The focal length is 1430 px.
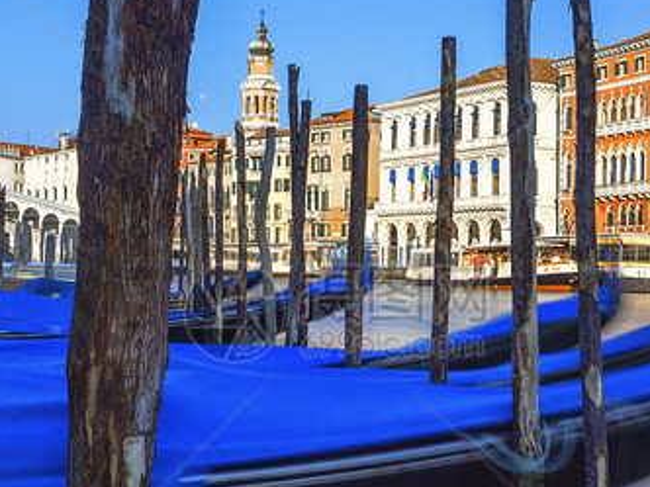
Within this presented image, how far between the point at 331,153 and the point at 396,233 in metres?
5.84

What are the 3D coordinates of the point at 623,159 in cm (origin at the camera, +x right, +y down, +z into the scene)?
(865, -243, 4144)

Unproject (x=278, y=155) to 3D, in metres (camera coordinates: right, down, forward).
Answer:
(-1.93, -3.68, 60.15)

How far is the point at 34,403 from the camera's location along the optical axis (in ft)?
12.9

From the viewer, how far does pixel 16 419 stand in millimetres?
3898

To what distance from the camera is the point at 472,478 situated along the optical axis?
169 inches

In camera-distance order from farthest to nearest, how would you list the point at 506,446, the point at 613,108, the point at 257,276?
the point at 613,108, the point at 257,276, the point at 506,446

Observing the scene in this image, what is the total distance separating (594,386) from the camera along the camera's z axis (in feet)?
13.0

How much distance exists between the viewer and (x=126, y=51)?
3.59m

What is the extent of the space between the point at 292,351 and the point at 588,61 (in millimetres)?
3799

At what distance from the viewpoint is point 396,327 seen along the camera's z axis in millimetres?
15429

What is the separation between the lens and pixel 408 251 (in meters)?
43.6

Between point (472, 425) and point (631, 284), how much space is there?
28.8m

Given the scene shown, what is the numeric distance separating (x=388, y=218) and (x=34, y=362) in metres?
45.0

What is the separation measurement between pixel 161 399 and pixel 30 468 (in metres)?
0.40

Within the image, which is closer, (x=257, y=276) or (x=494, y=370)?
(x=494, y=370)

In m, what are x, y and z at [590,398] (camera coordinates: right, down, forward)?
(0.74, 0.43, 3.97)

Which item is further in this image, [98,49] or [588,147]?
[588,147]

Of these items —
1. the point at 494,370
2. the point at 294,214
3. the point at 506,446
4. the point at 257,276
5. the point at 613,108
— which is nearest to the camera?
the point at 506,446

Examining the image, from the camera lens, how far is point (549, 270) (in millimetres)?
33404

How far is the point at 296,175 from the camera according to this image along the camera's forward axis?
968 cm

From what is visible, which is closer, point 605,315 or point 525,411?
point 525,411

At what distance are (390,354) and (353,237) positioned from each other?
73 cm
